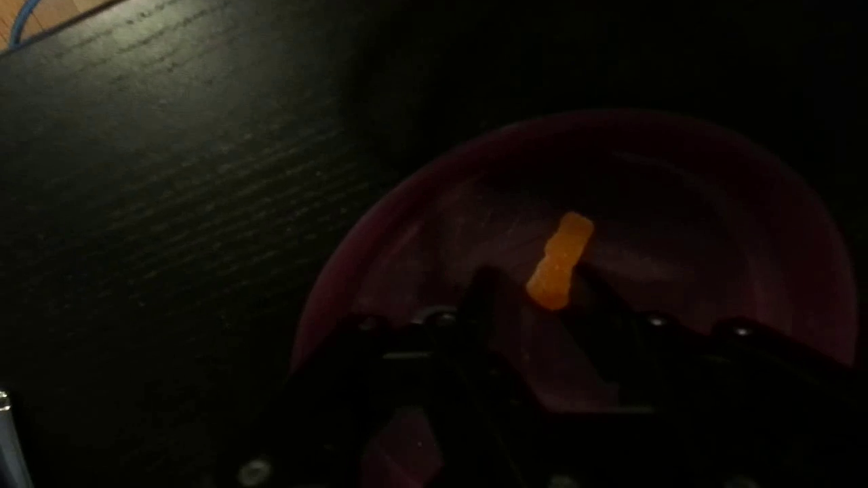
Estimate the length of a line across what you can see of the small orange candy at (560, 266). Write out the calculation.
True size ≈ 3.2 cm
Opposite edges: (541, 305), (584, 218)
Size in the image = √((584 - 541)² + (305 - 218)²) = 97 px
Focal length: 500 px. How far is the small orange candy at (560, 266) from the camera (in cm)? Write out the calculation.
Distance from the camera = focal length · true size / size in the image = 500 · 3.2 / 97 = 16.5 cm
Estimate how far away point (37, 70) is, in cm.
13.9
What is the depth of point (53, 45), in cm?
13.7
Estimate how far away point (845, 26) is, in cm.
15.2
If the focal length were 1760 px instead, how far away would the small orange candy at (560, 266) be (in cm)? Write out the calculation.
Distance from the camera = focal length · true size / size in the image = 1760 · 3.2 / 97 = 58.1 cm
